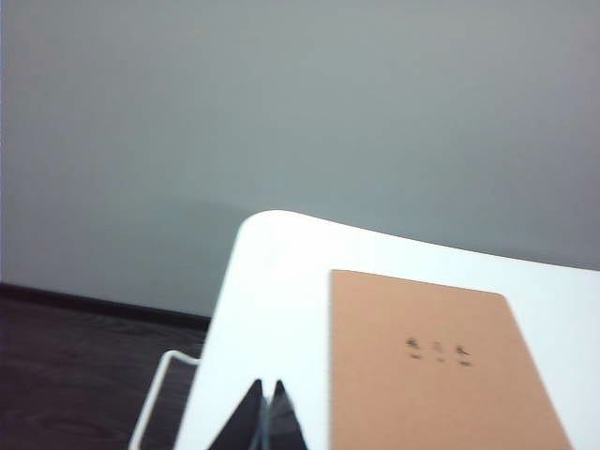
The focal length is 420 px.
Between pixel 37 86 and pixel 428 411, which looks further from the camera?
pixel 37 86

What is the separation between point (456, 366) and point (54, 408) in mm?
949

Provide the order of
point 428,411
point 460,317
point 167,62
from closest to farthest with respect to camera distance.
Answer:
point 428,411 → point 460,317 → point 167,62

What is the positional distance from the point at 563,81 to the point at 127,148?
0.790 metres

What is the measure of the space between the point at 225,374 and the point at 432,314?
195 mm

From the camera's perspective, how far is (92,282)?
1089 mm

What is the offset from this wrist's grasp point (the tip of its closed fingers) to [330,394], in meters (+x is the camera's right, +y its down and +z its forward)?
(0.026, 0.085, 0.217)

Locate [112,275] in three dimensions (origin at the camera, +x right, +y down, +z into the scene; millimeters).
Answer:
(-488, 122, 1066)

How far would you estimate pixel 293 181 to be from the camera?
33.66 inches

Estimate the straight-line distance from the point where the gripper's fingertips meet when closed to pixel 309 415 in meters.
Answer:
0.223

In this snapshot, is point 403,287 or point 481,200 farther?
point 481,200

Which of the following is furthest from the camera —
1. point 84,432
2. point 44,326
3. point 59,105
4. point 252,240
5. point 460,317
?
point 44,326

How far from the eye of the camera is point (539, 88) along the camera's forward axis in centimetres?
71.4

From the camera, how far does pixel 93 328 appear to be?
1117 millimetres

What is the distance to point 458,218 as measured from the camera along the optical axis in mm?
888

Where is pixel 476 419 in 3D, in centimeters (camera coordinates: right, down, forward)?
(12.4, 14.2, 31.5)

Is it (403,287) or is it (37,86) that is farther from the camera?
(37,86)

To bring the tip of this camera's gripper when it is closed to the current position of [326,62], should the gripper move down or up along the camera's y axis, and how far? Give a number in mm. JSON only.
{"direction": "up", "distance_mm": 310}

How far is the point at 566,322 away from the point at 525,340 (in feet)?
0.204

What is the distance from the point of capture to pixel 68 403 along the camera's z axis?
958 mm

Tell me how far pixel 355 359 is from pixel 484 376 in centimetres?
10.7

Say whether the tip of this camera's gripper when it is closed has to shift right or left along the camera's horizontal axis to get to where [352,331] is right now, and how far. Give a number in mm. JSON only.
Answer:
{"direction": "right", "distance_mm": 47}

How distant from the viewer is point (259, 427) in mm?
87

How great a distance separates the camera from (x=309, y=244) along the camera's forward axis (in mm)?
450

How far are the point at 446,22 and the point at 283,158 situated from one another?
0.360 meters

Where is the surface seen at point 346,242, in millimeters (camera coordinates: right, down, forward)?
(42, 18, 463)

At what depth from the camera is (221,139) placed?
807mm
